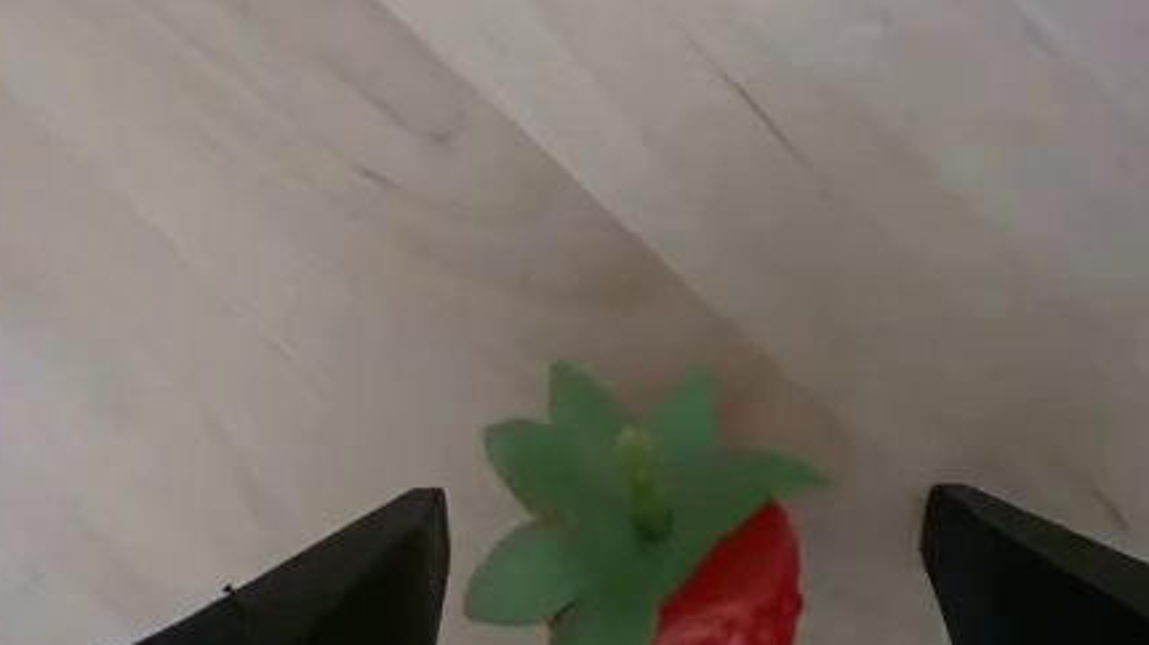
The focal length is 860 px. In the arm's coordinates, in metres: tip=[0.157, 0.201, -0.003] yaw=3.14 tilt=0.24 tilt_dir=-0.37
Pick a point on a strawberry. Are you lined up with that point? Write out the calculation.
Strawberry: pixel (654, 569)
Spot straight below the gripper: (685, 521)
Offset right in the picture ≈ 0.000 m
Offset up in the picture ≈ 0.004 m
Picture right, in the arm's axes = (cos(yaw), sin(yaw)) = (cos(3.14), sin(3.14)) = (-1.000, 0.002)
Picture up, in the arm's axes = (-sin(yaw), cos(yaw)) = (-0.002, -1.000)
Move = offset right * picture right + offset up * picture up = 0.000 * (-1.000, 0.002) + 0.004 * (-0.002, -1.000) = (0.000, -0.004) m
New position = tip + move = (0.157, 0.201) + (0.000, -0.004) = (0.157, 0.197) m
Length of the move = sqrt(0.000^2 + (-0.004)^2) = 0.004 m
Lined up (within 0.02 m)? 0.004 < 0.02, so yes
